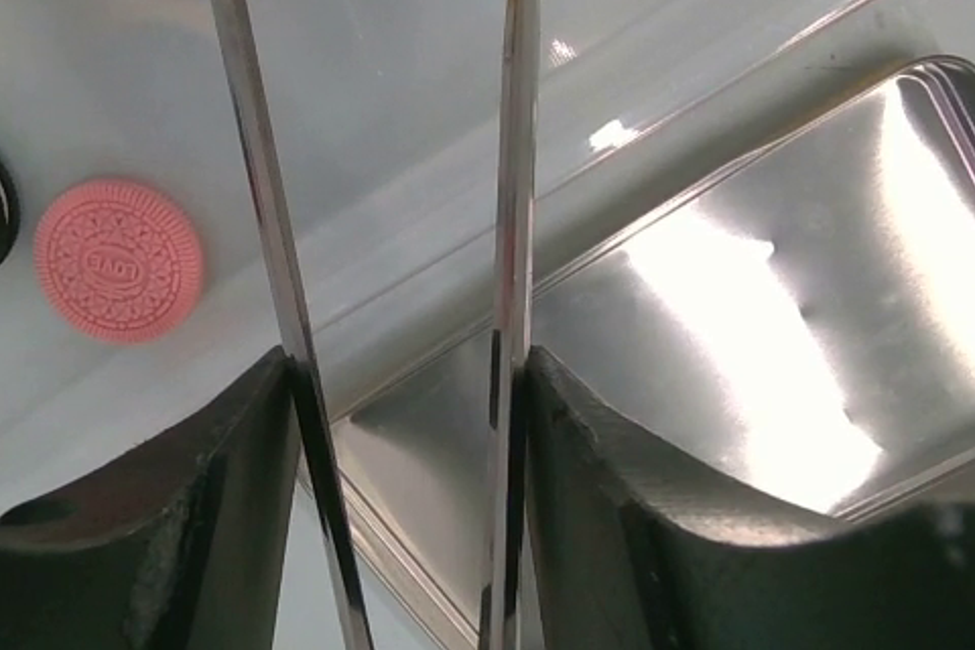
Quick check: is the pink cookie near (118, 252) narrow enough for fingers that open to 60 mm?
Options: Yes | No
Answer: Yes
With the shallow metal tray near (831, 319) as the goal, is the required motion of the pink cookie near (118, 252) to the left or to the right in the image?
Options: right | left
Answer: right
